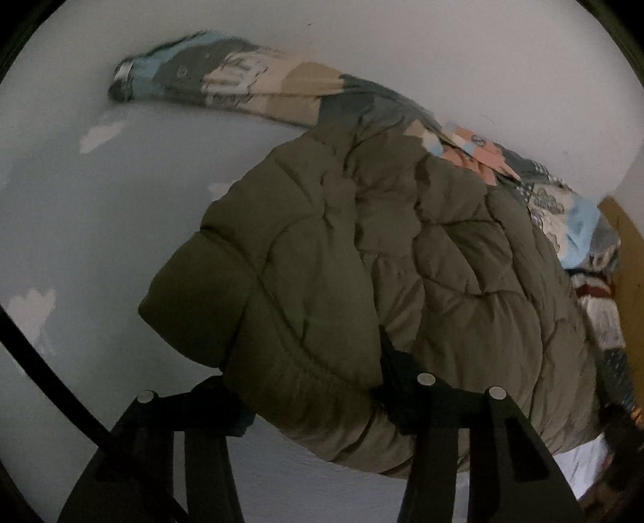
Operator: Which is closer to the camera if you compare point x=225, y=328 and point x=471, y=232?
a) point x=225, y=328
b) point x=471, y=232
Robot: a
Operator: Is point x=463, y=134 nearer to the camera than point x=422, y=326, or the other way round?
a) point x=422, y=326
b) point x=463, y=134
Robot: a
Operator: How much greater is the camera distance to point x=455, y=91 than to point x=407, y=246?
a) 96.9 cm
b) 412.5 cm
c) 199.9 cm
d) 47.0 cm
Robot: d
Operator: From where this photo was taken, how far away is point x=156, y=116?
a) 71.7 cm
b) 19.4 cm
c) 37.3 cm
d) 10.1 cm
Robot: c
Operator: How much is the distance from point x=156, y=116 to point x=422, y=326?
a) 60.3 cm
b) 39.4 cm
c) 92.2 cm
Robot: a
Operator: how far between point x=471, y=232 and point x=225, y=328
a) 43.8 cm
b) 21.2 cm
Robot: b
